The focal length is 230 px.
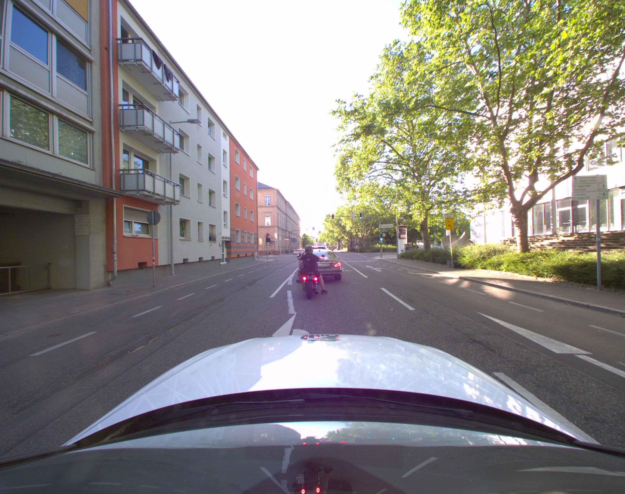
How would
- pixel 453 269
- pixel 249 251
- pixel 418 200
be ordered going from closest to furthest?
1. pixel 453 269
2. pixel 418 200
3. pixel 249 251

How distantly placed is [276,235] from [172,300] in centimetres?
4149

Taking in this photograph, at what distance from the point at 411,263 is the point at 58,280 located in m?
20.6

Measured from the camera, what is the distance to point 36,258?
908 centimetres

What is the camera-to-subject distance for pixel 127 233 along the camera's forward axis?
35.7ft

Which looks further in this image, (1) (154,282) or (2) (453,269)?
(2) (453,269)

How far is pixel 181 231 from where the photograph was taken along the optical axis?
15.1 metres

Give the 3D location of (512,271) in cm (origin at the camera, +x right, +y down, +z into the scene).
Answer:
(896, 118, 1074)

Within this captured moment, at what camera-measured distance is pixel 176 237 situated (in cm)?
1393

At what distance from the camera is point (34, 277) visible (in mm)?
8826

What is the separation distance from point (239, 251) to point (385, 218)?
34683 mm

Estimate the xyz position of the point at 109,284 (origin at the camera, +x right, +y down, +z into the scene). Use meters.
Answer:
(-8.46, 1.54, 9.53)

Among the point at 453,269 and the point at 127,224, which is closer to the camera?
the point at 127,224

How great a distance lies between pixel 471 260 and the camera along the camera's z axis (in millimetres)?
13476

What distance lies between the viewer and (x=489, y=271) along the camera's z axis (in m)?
11.9

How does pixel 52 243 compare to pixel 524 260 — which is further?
pixel 524 260

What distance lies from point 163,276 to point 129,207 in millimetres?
4108

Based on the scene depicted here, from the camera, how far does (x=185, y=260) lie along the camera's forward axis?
49.4ft

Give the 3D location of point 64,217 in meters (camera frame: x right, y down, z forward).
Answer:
(-9.79, -1.07, 9.07)

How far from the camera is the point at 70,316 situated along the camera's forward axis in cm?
594

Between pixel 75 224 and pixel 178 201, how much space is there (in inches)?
165

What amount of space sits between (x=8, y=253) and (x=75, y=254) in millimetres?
2644

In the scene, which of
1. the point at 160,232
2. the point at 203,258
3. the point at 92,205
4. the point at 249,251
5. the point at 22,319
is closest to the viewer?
the point at 22,319
